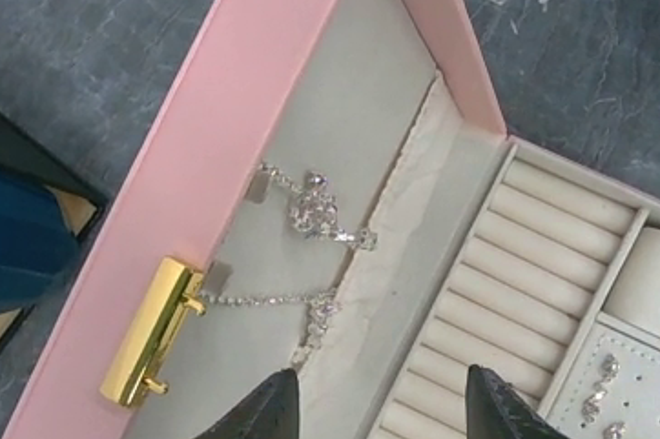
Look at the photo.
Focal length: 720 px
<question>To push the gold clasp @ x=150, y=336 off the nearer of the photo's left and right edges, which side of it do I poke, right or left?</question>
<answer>right</answer>
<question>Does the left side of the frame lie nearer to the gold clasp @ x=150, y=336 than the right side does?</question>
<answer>yes</answer>
